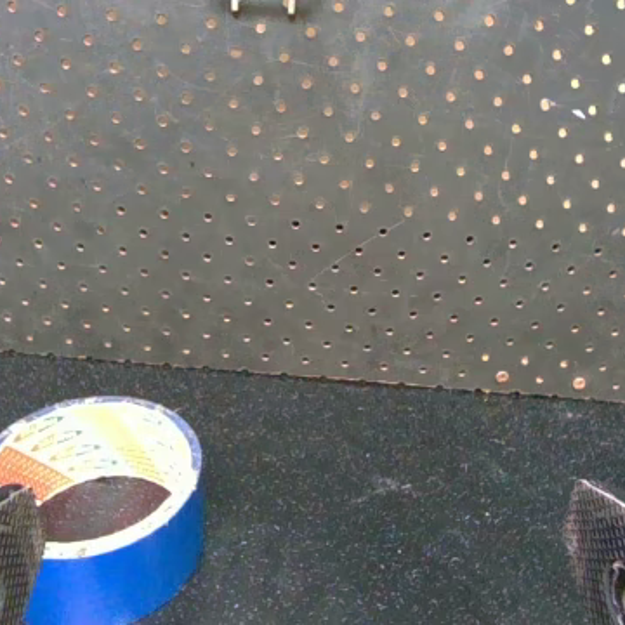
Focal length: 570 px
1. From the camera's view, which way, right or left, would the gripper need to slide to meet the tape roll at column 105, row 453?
left
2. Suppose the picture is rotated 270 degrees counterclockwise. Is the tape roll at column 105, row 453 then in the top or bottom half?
top
